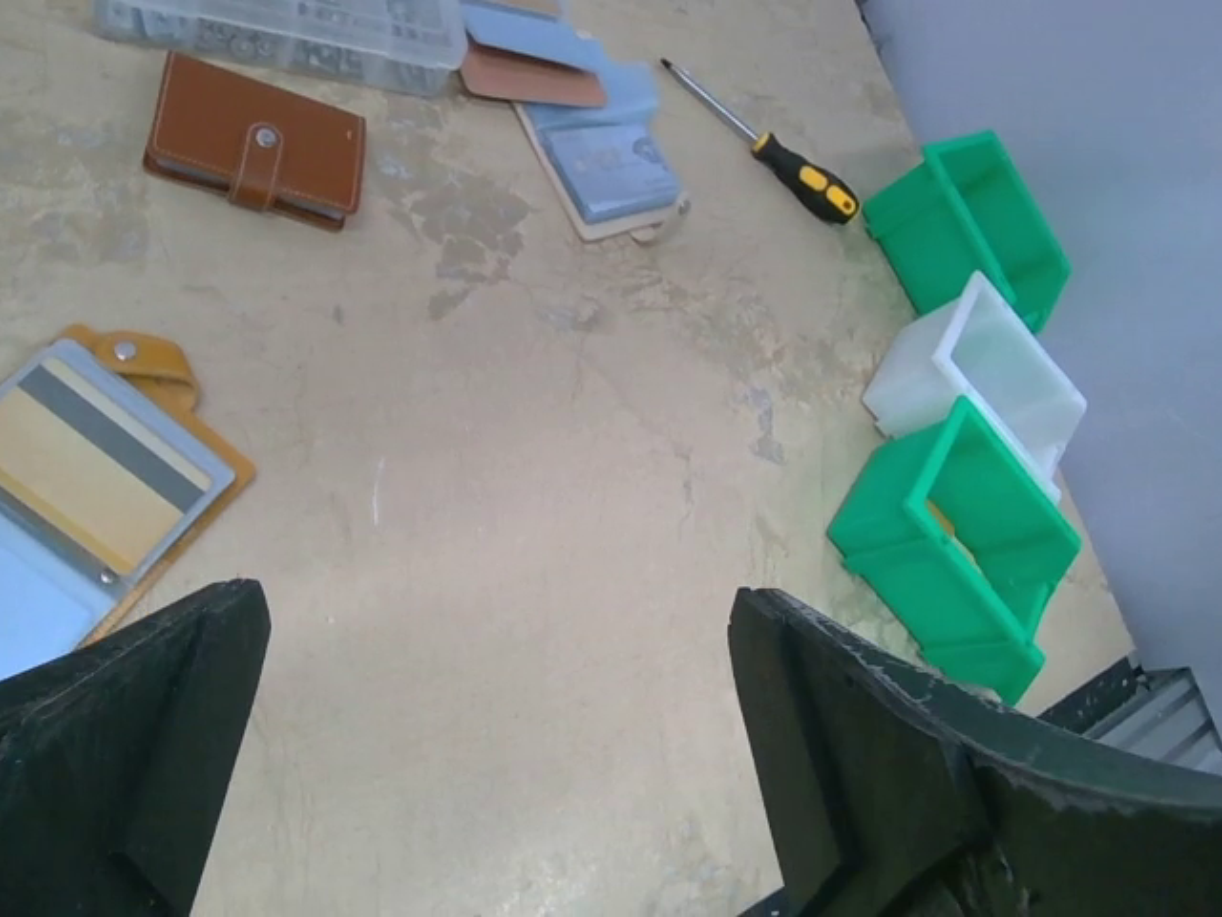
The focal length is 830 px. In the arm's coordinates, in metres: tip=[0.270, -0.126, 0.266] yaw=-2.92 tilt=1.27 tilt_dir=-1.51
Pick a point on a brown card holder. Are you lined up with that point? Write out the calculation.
Brown card holder: pixel (260, 144)
Spot straight below the gripper: (248, 719)
Offset right in the image ≈ -0.038 m
Offset up in the image ≈ 0.276 m
Image right, in the arm's axes = (cos(yaw), sin(yaw)) = (cos(-2.92), sin(-2.92)) = (-0.976, -0.220)
Image up, in the arm's axes = (-sin(yaw), cos(yaw)) = (0.220, -0.976)
Move = offset right · image right + offset up · image up = -0.038 · (-0.976, -0.220) + 0.276 · (0.220, -0.976) = (0.098, -0.261) m
New position = tip + move = (0.270, -0.126) + (0.098, -0.261) = (0.368, -0.387) m
Distance to move = √(0.098² + (-0.261)²) = 0.279 m
Lined up (within 0.02 m)? 0.279 ≥ 0.02, so no
